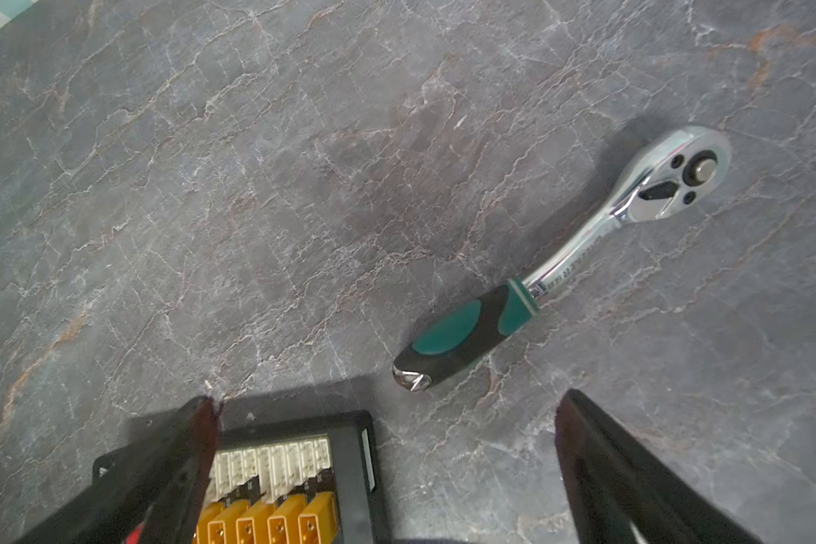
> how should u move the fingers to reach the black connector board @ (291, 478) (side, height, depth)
3.9 cm left, 6.6 cm down and 2.3 cm forward
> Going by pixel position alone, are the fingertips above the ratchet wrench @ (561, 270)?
no
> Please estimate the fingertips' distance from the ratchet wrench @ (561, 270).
about 8.9 cm
